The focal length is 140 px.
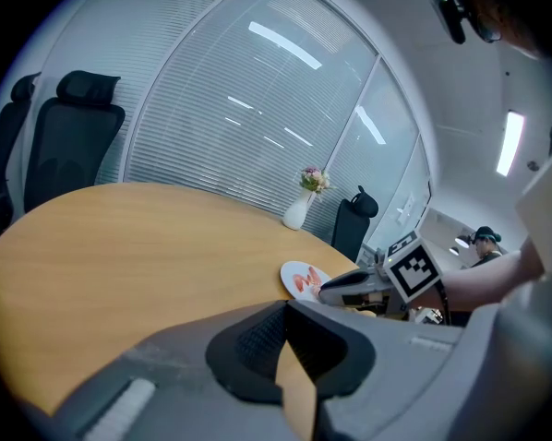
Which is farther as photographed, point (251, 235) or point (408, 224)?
point (408, 224)

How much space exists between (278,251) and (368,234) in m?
1.409

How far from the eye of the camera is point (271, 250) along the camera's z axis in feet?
1.154

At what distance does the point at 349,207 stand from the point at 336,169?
0.269 metres

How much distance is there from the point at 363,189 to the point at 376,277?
828 mm

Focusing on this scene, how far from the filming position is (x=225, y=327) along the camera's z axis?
0.059 meters

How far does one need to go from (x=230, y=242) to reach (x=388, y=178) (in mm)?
1513

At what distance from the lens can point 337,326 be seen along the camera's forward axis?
0.058 m

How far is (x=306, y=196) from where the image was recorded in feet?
2.016

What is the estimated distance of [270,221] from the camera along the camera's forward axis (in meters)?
0.595

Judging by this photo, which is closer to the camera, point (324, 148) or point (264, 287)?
point (264, 287)

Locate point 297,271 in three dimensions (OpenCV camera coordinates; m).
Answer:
(0.047, 0.111, 0.288)

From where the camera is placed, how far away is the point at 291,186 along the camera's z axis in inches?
32.21

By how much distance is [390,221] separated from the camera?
4.725 feet

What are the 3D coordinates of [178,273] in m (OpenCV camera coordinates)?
(-0.133, 0.071, 0.161)

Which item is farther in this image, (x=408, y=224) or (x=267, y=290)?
(x=408, y=224)

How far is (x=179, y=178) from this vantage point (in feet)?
1.933
